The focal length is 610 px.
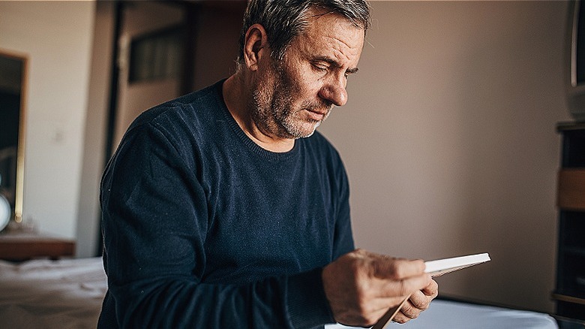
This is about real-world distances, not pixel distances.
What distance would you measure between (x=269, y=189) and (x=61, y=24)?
321 centimetres

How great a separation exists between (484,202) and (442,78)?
667mm

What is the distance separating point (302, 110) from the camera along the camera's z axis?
1253 millimetres

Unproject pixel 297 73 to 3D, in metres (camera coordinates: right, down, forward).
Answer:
(0.01, -0.18, 1.22)

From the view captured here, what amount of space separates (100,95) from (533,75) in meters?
3.19

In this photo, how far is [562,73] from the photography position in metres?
2.62

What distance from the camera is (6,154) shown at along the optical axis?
12.2ft

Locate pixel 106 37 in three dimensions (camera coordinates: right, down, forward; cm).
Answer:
(-141, -96, 464)

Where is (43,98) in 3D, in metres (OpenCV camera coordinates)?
(-1.58, -0.42, 3.89)

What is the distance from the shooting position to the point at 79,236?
15.0ft

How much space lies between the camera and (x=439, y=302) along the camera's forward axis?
1.74 metres

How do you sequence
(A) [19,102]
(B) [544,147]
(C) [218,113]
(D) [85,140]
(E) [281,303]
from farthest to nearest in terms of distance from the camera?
(D) [85,140] > (A) [19,102] > (B) [544,147] > (C) [218,113] > (E) [281,303]

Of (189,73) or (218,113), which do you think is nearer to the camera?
(218,113)

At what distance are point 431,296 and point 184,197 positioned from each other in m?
0.46

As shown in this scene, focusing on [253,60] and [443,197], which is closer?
[253,60]

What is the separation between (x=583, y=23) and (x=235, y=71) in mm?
1562

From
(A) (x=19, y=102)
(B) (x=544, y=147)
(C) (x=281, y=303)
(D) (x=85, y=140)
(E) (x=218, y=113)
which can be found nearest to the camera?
(C) (x=281, y=303)

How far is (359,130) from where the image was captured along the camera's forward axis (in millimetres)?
3496

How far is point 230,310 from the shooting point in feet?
2.97

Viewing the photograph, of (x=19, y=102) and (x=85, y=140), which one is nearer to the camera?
(x=19, y=102)

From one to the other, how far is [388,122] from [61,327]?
2.32 meters

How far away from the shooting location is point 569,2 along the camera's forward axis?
2371mm

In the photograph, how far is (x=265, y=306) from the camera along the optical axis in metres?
0.90
